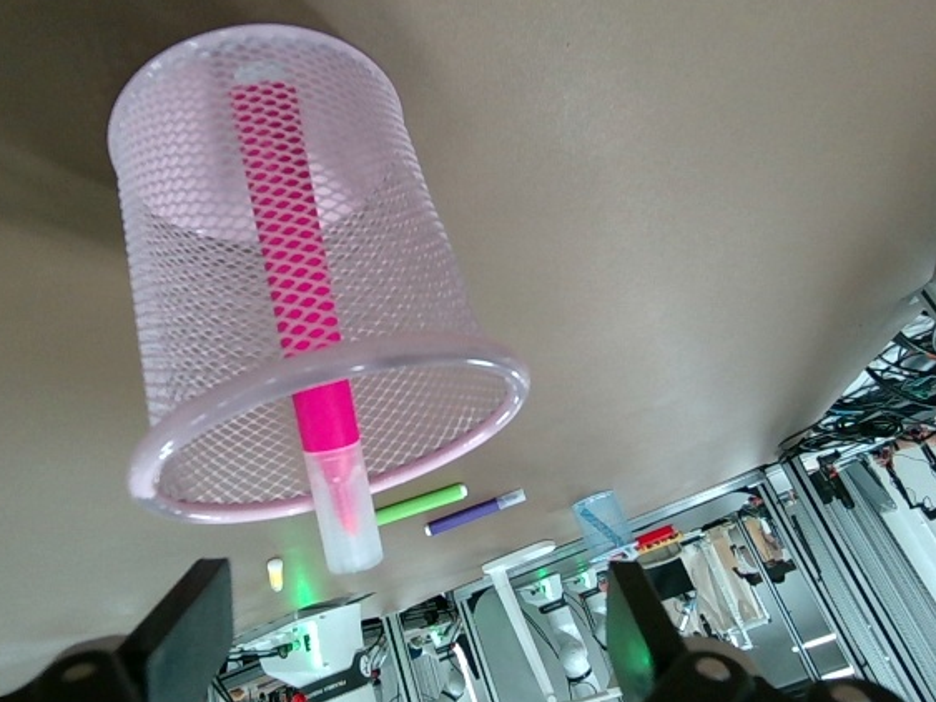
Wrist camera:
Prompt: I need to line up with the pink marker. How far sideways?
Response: left: 3.2 centimeters

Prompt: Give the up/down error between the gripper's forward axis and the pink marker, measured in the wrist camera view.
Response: up: 11.2 centimeters

